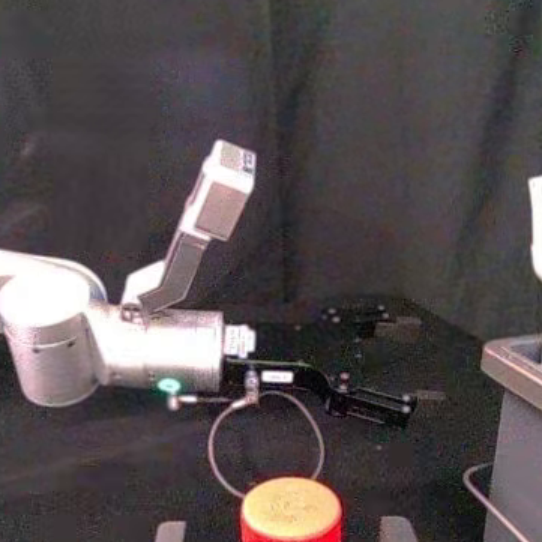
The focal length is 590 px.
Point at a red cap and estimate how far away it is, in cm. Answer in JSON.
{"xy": [290, 514], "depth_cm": 16.6}
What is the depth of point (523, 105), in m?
0.799
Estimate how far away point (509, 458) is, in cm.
30.4
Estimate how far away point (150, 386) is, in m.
0.406
